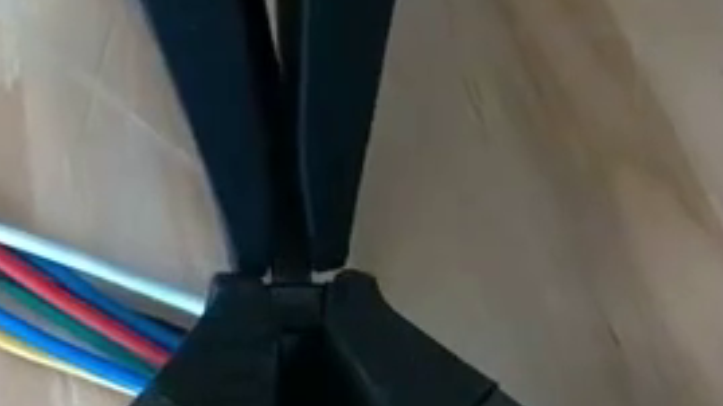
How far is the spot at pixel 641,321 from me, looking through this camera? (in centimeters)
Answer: Somewhere near 12.0 centimeters.
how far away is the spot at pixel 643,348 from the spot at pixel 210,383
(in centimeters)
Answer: Best guess: 6.5 centimeters.
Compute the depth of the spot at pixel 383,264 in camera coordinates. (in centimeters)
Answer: Around 12.4 centimeters.
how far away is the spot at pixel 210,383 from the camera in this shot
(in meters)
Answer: I'd estimate 0.074 meters.
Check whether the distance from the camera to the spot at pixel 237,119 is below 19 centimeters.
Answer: yes
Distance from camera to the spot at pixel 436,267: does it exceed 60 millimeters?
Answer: yes
